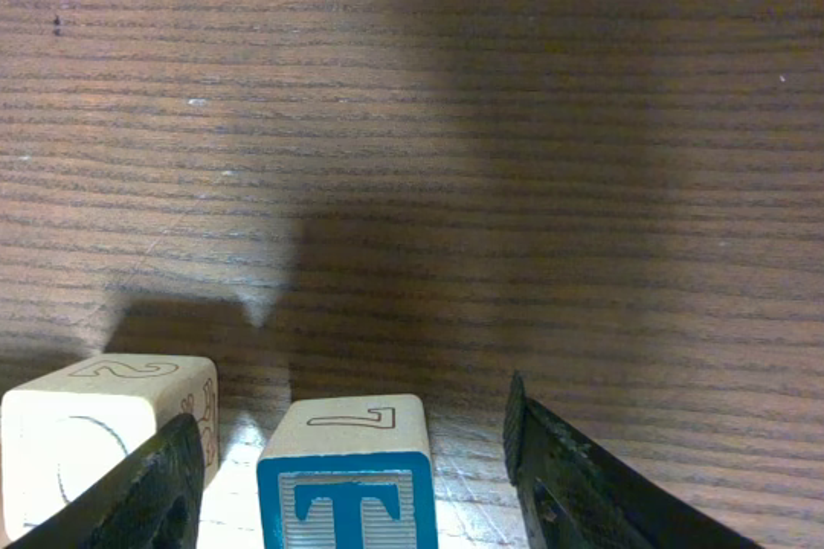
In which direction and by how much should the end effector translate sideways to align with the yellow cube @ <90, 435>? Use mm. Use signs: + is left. +45
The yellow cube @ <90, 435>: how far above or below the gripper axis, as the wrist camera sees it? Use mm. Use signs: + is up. +8
